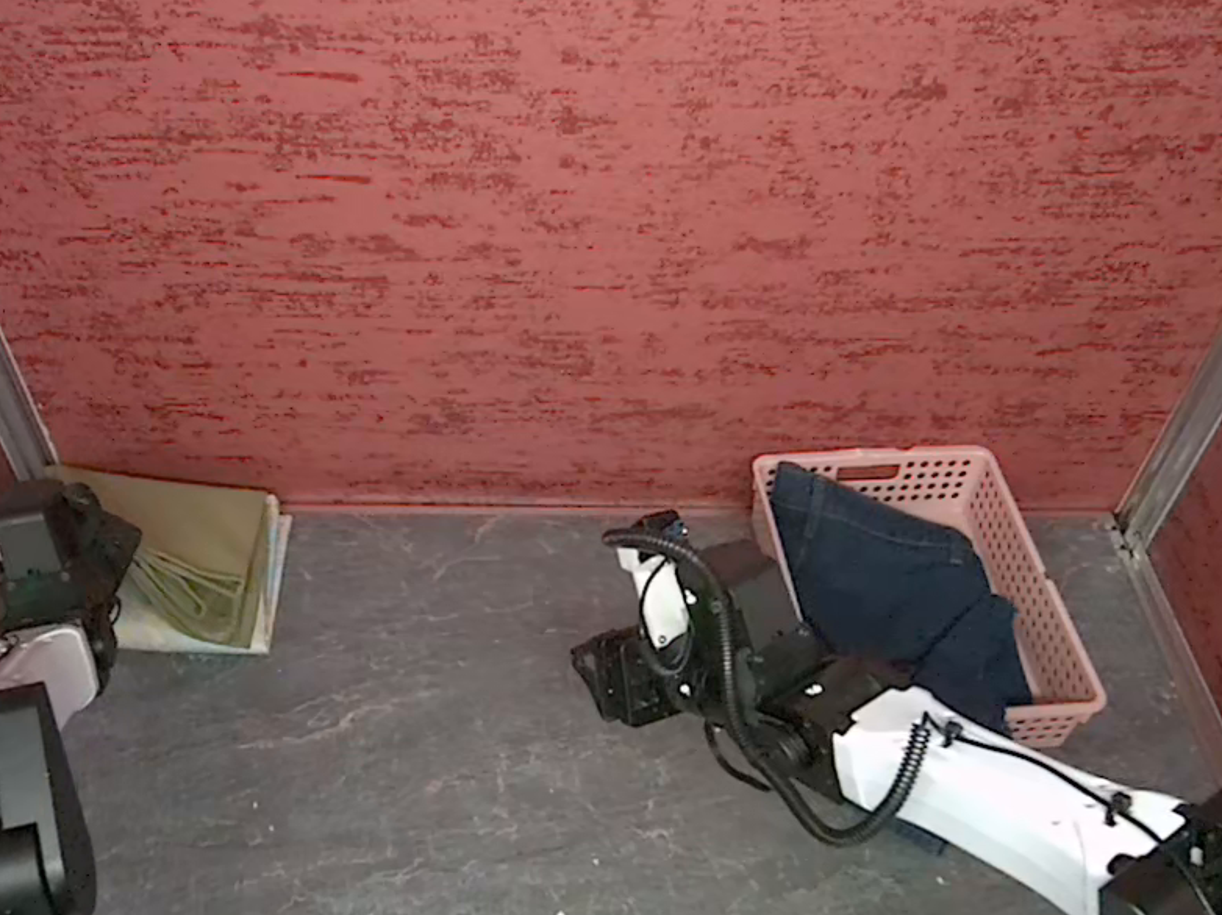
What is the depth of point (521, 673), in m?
1.10
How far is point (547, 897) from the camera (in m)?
0.96
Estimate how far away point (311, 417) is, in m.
1.17
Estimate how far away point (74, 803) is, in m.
0.60
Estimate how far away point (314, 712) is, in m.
1.07
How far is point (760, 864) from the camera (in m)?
0.98
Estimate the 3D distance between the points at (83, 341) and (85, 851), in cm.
67.6
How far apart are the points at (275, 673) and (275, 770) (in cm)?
11.2
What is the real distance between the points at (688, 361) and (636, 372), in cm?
5.2
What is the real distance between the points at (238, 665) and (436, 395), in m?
0.33
